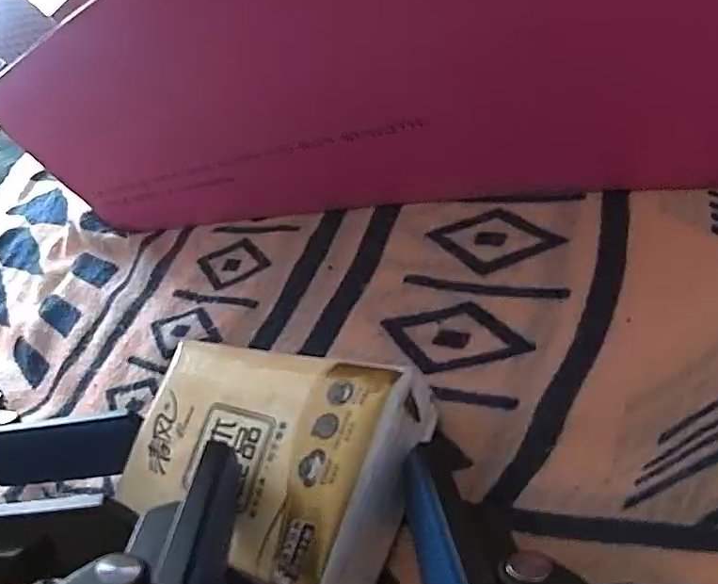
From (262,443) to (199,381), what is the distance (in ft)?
0.095

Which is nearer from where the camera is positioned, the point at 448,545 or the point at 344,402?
the point at 448,545

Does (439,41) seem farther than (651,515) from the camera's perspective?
Yes

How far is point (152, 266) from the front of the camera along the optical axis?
24.4 centimetres

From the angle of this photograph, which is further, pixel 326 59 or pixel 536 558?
pixel 326 59

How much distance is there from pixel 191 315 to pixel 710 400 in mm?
171

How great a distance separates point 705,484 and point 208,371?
11.9 centimetres

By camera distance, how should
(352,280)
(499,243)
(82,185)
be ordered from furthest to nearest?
(82,185) > (352,280) > (499,243)

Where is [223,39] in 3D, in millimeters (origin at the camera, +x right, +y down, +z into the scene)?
(-36, -69, 143)

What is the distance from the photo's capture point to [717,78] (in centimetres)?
10.4

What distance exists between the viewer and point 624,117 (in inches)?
4.92

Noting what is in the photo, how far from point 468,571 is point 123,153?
19.6 centimetres

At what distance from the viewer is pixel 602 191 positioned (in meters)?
0.149

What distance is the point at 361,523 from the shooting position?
111 mm

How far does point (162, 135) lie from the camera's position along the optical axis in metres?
0.191

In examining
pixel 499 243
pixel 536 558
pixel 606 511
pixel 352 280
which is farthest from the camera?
pixel 352 280

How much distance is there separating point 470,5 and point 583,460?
0.099 meters

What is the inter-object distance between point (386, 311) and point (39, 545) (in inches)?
4.28

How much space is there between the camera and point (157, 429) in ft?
0.464

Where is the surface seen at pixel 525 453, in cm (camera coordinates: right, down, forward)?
(3.7, 3.5, 11.9)

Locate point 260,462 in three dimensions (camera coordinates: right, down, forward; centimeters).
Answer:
(-2.1, 3.7, 12.2)

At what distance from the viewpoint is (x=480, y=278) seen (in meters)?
0.154

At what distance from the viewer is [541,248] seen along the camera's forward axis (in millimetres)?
149
